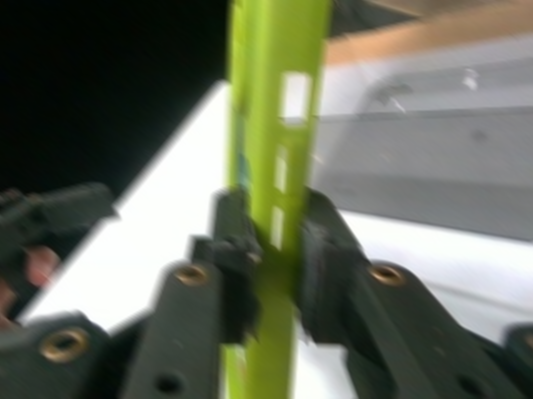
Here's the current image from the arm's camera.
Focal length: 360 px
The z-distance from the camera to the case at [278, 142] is 3.2 inches.
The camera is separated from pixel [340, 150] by 8.9 inches.
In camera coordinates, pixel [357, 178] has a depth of 12.1 inches.
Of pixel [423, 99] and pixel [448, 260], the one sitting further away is pixel [423, 99].
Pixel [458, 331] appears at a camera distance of 2.3 inches.
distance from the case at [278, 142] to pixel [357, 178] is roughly 9.3 inches
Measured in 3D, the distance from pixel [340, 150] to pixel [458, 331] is 6.9 inches.
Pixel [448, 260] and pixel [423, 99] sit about 6.4 inches from each other.
